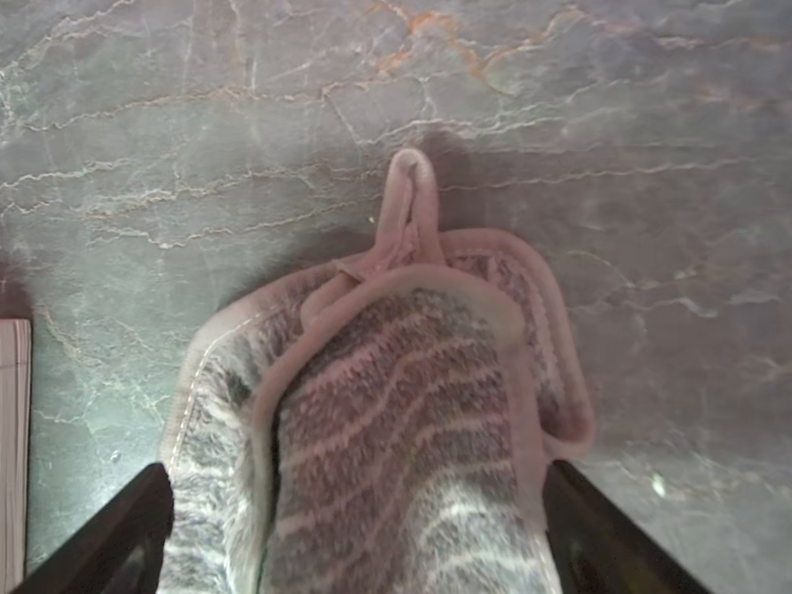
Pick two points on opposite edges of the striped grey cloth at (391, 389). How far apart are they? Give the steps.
True span ≈ 13.7 cm
Edges: (178, 389), (587, 389)
Span in the image = 587 − 178 = 409 px
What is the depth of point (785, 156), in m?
0.14
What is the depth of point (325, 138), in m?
0.15
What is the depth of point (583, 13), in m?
0.14
